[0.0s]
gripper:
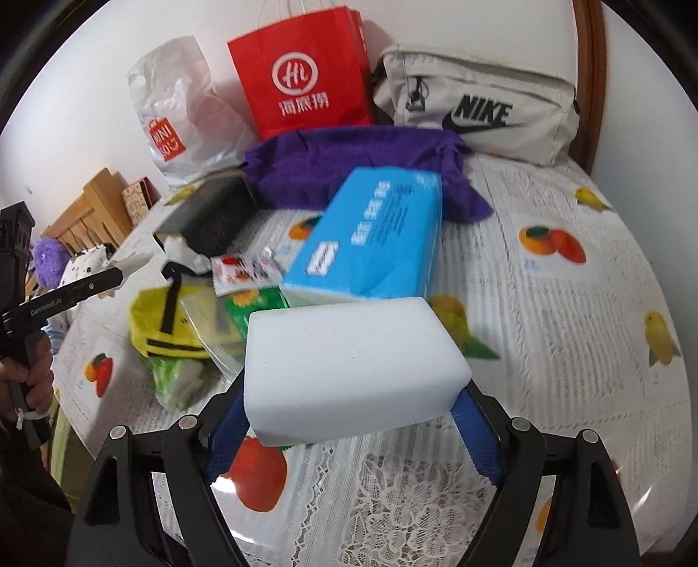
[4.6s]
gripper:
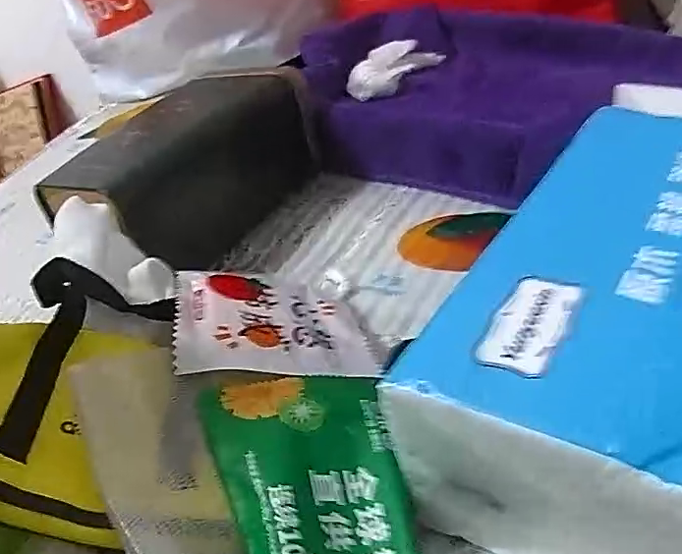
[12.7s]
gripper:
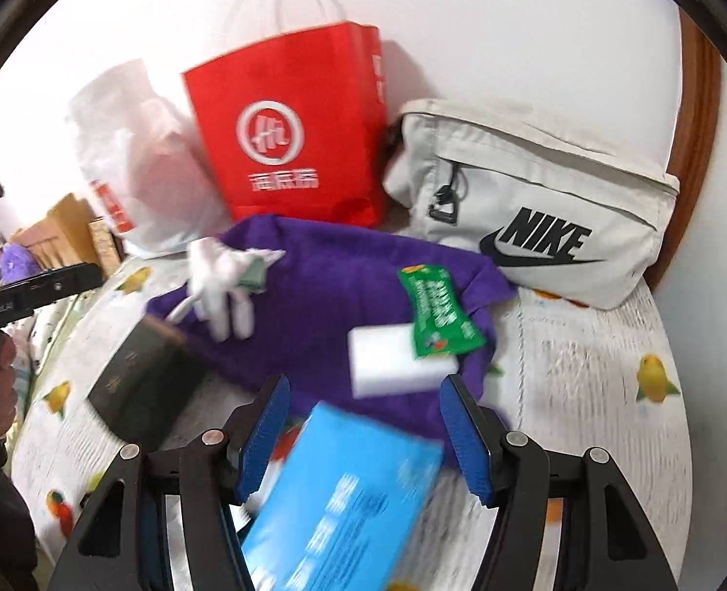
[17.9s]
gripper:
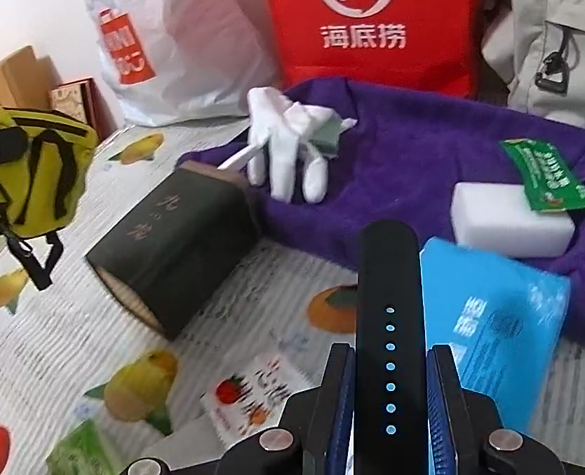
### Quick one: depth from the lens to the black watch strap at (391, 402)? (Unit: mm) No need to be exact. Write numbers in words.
one hundred eight millimetres

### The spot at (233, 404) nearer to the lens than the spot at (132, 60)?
yes

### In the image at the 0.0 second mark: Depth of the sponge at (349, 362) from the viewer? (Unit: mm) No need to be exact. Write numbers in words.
eighty-seven millimetres

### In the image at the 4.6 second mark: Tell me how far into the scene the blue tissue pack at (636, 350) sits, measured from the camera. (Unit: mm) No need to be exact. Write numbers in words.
one hundred seven millimetres

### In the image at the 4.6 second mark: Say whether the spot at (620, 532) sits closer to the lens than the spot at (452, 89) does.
yes

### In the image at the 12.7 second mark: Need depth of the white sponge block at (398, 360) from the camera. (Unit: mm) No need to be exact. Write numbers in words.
two hundred twenty-three millimetres

